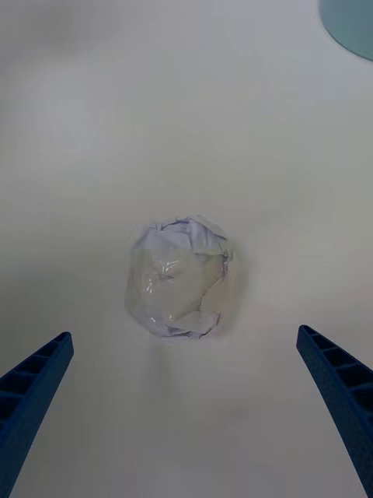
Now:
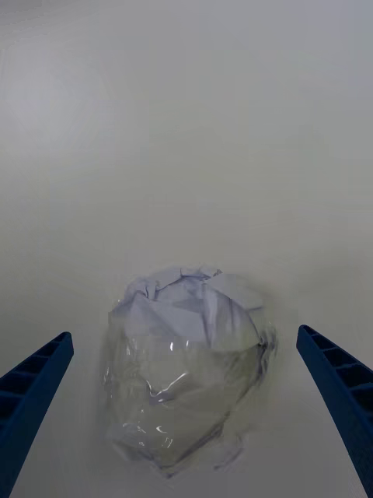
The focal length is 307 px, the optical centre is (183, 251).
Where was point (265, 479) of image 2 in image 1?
[234, 367]
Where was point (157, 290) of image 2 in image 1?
[162, 227]
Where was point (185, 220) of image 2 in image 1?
[179, 200]
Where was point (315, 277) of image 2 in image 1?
[267, 235]
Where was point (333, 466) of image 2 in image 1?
[279, 355]
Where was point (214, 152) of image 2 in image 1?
[199, 155]
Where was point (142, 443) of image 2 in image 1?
[154, 308]
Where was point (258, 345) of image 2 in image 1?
[222, 256]
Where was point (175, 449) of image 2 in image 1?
[173, 311]
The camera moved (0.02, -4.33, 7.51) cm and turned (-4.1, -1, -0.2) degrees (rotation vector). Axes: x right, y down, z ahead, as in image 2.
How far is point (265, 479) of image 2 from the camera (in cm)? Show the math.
Same point in image 1: (234, 367)
Lens distortion: too large to triangulate
Depth ≈ 14.5 cm
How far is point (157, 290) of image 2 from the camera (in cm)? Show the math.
Same point in image 1: (162, 227)
Lens distortion: small
Without the rotation = (162, 227) rotated by (4.1, 1, 0.2) degrees = (167, 205)
Disparity in y = 205 − 290 = -85 px
Pixels from centre = 205 − 251 = -46 px
Depth = (focal length × move down − pixels from centre × move ahead) ÷ disparity = (307 × (-4.33) − (-46) × 7.51) ÷ (-85) = (-1329.31 − (-345.46)) ÷ (-85) = -983.85 ÷ (-85) = 11.6 cm
